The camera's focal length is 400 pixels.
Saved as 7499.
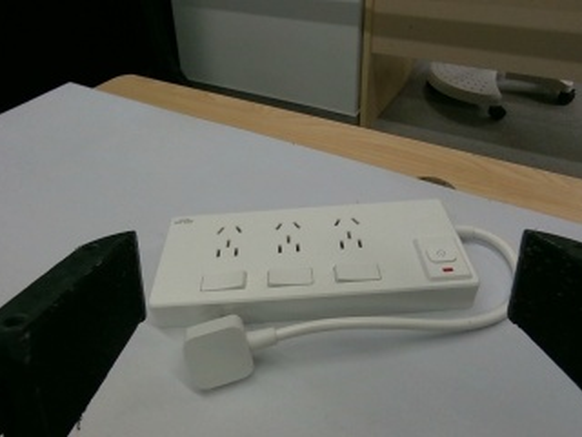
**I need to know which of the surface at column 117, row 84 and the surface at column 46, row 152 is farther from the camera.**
the surface at column 117, row 84

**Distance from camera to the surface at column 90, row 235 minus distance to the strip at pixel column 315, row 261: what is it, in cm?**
7.1 cm

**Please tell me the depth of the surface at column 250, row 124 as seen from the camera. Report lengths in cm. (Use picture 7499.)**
51.0 cm

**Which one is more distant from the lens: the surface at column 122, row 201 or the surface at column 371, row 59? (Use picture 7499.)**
the surface at column 371, row 59

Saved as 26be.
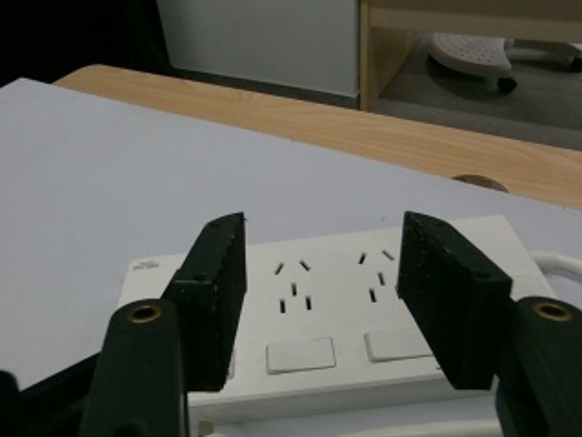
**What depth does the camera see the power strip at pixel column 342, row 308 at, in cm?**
18.7 cm

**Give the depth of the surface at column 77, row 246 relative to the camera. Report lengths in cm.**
27.3 cm

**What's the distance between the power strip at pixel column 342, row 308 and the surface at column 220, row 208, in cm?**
13.2 cm

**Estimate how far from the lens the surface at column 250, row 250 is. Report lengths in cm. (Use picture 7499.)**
28.1 cm

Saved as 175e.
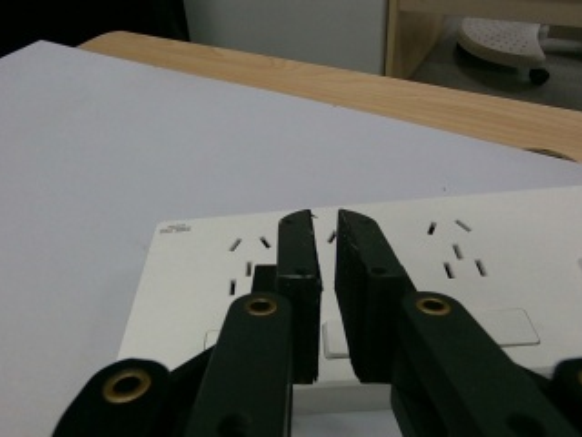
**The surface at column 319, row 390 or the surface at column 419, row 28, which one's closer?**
the surface at column 319, row 390

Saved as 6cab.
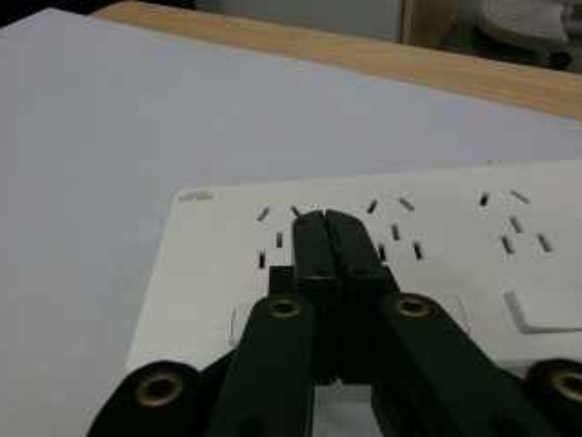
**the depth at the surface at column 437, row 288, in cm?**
13.0 cm

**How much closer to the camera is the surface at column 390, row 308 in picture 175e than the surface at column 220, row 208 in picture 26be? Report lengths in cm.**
20.7 cm

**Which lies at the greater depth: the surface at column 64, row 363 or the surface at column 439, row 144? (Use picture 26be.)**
the surface at column 439, row 144

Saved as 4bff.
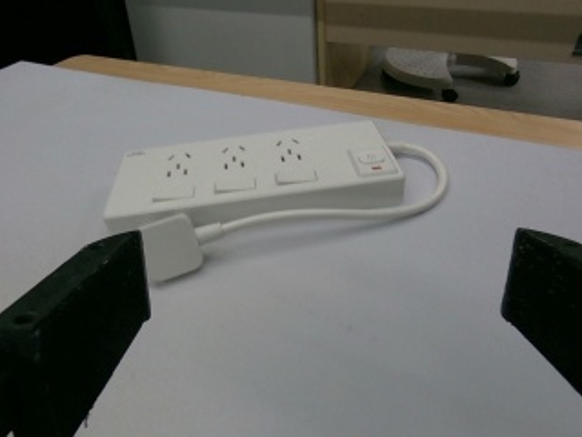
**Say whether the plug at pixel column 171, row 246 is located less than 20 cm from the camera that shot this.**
no

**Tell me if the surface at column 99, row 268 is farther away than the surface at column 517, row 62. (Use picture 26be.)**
no

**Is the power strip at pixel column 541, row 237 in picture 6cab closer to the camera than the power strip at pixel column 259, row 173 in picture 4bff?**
yes

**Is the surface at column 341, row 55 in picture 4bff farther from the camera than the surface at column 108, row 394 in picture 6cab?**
yes

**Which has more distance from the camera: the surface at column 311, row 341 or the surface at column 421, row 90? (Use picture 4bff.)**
the surface at column 421, row 90

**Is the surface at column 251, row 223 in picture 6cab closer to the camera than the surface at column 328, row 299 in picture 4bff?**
yes

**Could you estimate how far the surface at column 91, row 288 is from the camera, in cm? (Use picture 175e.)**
20.1 cm

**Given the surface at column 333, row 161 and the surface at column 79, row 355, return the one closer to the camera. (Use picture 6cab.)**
the surface at column 79, row 355

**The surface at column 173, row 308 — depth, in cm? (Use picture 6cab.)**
13.6 cm

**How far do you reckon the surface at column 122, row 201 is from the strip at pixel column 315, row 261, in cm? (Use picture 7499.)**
21.0 cm

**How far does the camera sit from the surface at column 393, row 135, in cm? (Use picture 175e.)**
26.7 cm

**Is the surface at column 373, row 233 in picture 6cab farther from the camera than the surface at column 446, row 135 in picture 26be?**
no

